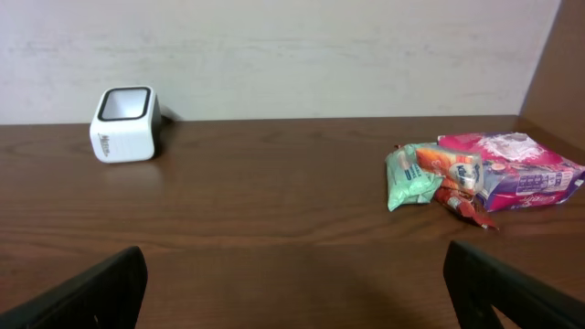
Looking at the point at 511,164 and the point at 512,67, the one further back is the point at 512,67.
The point at 261,59 sits 546 mm from the camera.
The distance of the point at 261,59 from the point at 511,164 is about 420 mm.
